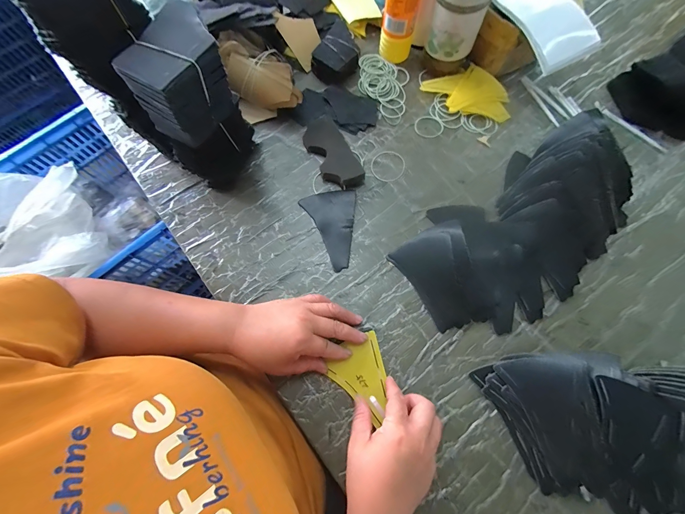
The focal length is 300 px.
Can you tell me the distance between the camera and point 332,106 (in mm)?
503

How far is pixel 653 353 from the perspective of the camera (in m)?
0.376

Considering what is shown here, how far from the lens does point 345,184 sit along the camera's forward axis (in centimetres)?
45.0

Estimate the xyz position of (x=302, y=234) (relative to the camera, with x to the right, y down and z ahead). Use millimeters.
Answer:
(-59, -32, 435)

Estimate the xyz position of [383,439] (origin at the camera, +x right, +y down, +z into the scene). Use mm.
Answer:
(41, 180, 294)

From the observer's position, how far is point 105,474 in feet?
0.573

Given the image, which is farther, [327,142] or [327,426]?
[327,142]

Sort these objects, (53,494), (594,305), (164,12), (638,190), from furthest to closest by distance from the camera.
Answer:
(638,190), (594,305), (164,12), (53,494)

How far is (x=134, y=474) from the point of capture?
0.184 metres

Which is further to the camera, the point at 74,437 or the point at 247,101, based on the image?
the point at 247,101

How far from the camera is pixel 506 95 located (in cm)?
50.7

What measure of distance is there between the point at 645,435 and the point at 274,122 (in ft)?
2.049

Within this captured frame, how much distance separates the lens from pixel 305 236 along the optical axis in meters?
0.435

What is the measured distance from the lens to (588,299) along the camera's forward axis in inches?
15.82

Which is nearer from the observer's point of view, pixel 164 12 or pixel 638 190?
pixel 164 12

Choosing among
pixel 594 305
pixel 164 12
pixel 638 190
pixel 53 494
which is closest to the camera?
pixel 53 494

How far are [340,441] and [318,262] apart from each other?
22.3cm

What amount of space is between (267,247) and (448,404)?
31.3 cm

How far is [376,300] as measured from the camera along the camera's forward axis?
406 mm

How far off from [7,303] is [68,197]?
0.516 m

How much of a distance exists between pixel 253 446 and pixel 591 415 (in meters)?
0.345

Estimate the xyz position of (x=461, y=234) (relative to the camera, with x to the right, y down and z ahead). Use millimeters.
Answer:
(164, -31, 409)

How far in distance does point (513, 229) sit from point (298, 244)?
1.010 ft
